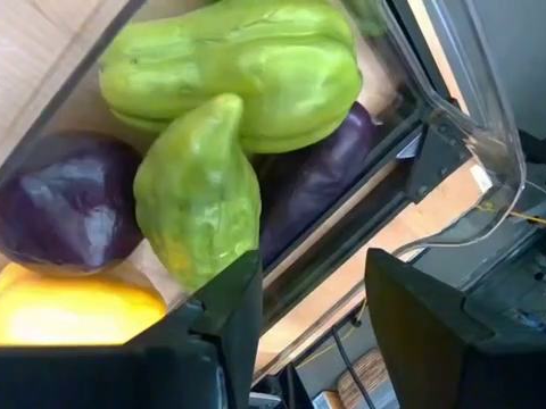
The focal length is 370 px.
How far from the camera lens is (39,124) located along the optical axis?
0.167 meters

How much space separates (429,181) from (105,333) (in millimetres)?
229

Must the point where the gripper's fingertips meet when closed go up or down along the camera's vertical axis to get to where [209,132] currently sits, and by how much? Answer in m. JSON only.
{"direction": "up", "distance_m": 0.042}

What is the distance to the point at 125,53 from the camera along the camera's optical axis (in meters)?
0.130

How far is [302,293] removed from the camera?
0.304m

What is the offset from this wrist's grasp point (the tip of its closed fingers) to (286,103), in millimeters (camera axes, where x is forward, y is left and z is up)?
(28, 6, 56)

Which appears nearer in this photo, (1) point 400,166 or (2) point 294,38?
(2) point 294,38

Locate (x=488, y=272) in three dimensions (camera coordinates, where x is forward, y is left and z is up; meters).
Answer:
(2.691, -1.576, -0.494)

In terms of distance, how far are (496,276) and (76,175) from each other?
313.4cm

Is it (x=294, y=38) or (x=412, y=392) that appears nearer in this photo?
(x=412, y=392)

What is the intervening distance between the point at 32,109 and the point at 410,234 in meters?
0.309

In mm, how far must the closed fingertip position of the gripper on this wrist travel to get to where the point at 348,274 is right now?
250

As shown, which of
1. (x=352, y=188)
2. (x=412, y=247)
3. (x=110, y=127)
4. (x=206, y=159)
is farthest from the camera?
(x=412, y=247)

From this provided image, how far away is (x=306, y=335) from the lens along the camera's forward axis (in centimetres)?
39.1

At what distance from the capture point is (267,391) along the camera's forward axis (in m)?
0.395

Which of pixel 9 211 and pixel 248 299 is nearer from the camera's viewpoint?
pixel 248 299

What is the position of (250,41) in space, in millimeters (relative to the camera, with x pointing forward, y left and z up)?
(127, 8, 56)

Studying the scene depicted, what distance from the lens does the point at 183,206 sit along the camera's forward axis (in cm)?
13.2

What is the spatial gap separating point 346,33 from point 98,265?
13.9cm

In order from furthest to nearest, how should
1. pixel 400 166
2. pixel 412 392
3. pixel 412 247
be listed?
1. pixel 412 247
2. pixel 400 166
3. pixel 412 392

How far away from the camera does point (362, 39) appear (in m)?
0.198

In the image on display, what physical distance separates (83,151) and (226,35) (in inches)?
2.81

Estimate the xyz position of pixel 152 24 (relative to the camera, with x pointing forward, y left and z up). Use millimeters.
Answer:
(131, 43, 64)

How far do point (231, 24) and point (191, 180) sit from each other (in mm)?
56

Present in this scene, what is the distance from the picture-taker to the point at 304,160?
0.638 feet

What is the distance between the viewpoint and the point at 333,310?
1.252 feet

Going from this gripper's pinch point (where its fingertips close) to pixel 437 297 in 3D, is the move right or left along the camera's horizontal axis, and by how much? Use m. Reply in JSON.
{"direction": "right", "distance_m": 0.022}
